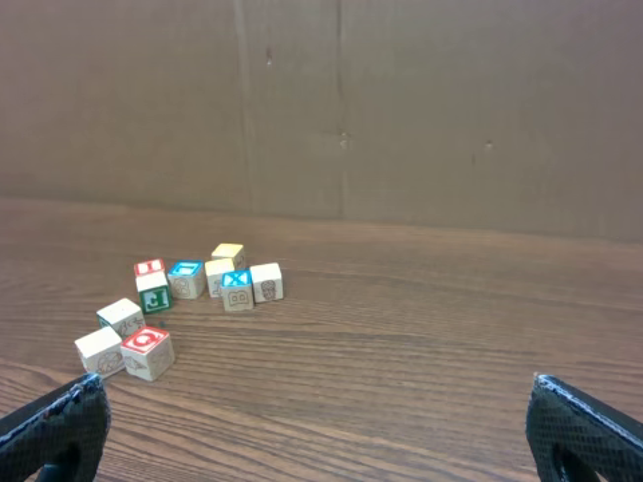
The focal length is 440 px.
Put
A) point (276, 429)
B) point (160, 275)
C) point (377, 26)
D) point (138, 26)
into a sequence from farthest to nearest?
point (138, 26) > point (377, 26) > point (160, 275) > point (276, 429)

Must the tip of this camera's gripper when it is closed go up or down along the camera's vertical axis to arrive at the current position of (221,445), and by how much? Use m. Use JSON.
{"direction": "down", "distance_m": 0.108}

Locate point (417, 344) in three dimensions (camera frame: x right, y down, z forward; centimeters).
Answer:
(8.5, 9.3, 38.9)

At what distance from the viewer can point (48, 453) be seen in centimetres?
7.4

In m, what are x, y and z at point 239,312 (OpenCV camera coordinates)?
(-0.085, 0.074, 0.446)

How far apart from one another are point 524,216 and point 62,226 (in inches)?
26.98

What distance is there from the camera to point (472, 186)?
580 millimetres

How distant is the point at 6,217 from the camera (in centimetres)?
72.5

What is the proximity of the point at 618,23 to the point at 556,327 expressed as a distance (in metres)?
0.336

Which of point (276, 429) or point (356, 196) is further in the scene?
point (356, 196)

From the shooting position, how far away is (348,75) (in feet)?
1.865

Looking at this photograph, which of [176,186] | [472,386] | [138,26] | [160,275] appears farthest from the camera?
[176,186]

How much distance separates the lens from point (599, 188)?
53.6 centimetres

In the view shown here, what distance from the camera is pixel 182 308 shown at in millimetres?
458

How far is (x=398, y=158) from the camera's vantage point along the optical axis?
23.39 inches

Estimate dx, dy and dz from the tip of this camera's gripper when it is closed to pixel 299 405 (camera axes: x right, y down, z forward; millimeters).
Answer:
(-15, 91, 237)

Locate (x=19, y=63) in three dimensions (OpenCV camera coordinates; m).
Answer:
(-0.507, -0.298, 0.713)

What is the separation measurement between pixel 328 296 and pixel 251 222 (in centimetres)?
24.4

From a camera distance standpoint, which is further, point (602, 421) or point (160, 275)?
point (160, 275)

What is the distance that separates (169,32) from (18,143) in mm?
403

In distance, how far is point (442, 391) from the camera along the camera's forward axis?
338 millimetres

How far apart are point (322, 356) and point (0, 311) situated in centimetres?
36.0

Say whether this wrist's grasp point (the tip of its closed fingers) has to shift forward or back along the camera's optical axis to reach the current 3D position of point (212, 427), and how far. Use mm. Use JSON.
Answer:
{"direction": "forward", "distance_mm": 220}

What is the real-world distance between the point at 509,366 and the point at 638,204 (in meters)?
0.322

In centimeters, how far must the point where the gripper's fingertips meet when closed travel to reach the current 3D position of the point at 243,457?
23.3

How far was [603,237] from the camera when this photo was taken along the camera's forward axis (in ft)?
1.827

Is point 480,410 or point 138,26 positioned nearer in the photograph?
point 480,410
